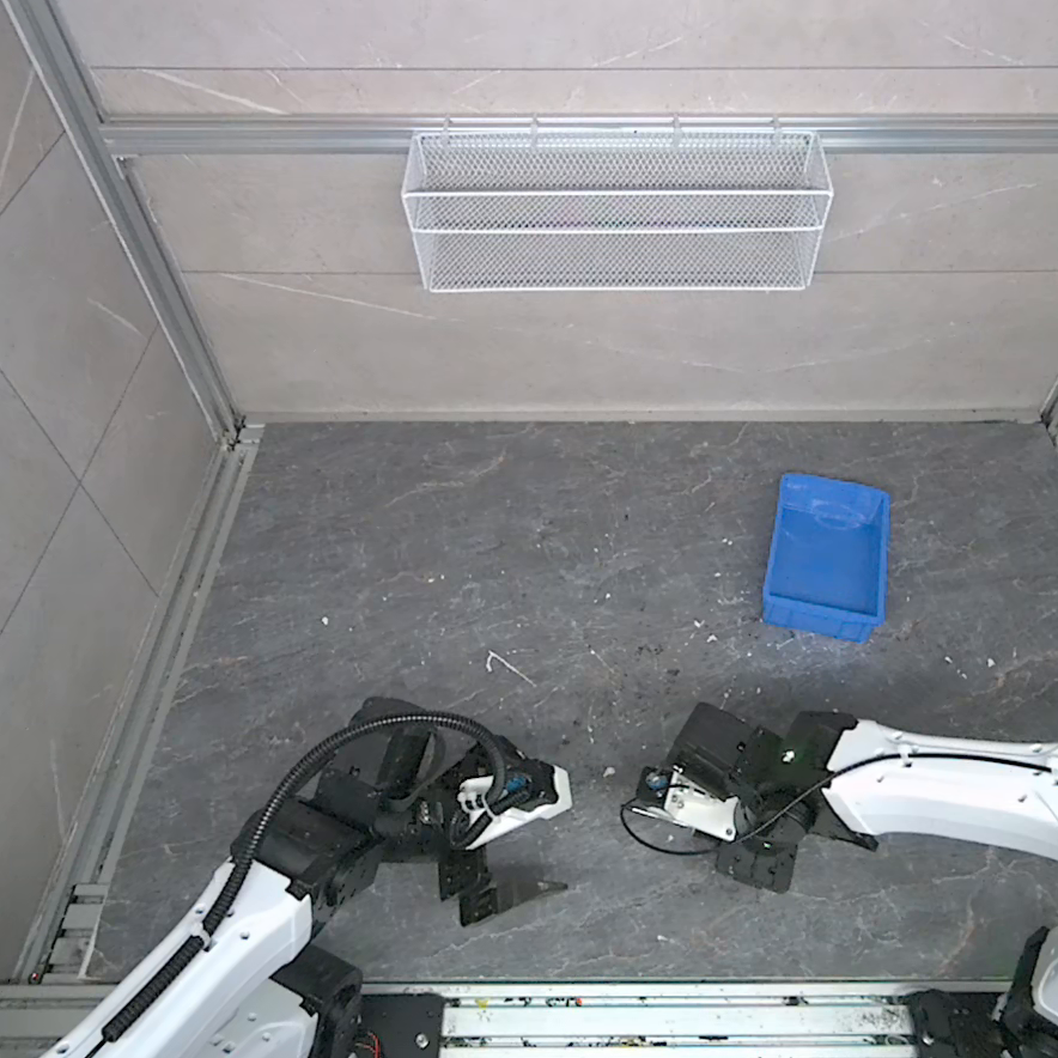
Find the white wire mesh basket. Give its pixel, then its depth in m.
(478, 226), 0.959 m
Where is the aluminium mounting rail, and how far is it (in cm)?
(615, 1045), 76.1 cm
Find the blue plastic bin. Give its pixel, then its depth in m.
(825, 558), 1.086 m
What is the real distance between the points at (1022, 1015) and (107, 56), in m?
1.191
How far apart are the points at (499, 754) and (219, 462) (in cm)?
73.5
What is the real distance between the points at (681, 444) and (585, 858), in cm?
57.3
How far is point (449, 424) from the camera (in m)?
1.229
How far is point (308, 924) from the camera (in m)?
0.564
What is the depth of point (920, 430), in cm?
122.4
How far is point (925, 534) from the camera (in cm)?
111.2
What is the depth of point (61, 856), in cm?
90.4
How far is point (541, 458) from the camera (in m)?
1.197
